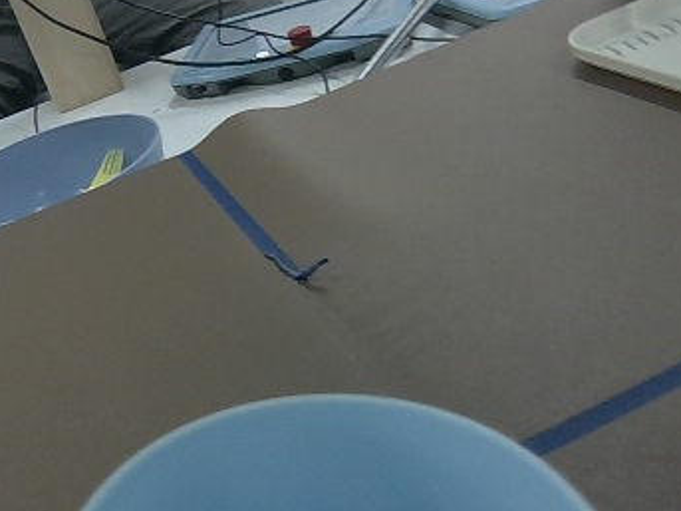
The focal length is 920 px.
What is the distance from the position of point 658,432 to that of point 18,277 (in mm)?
380

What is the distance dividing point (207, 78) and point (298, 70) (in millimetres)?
113

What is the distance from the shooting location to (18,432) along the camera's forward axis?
40.6cm

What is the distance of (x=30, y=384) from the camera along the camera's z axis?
0.438 meters

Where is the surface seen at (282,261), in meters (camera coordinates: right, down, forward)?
(-0.030, 0.003, 0.481)

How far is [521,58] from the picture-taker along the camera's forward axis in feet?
2.111

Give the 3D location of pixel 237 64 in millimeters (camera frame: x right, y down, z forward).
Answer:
(-118, -218, 1047)

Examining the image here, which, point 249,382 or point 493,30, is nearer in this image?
point 249,382

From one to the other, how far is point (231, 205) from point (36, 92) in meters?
0.937

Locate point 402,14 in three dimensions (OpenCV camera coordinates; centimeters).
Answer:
(6.9, -27.1, 104.8)

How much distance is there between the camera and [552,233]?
1.442ft

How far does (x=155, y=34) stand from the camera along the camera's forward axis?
55.70 inches

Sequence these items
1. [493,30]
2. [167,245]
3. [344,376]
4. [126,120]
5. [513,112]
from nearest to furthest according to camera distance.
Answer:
[344,376], [167,245], [513,112], [493,30], [126,120]

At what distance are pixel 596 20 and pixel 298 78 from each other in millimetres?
481

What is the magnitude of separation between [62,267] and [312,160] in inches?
6.64

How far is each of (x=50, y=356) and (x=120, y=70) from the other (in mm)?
930

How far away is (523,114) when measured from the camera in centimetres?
56.3

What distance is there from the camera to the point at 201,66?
1054mm

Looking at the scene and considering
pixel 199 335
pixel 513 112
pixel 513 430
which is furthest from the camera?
pixel 513 112

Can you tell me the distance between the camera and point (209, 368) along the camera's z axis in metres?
0.413

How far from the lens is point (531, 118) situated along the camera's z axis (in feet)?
1.820

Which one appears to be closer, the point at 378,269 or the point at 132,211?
the point at 378,269
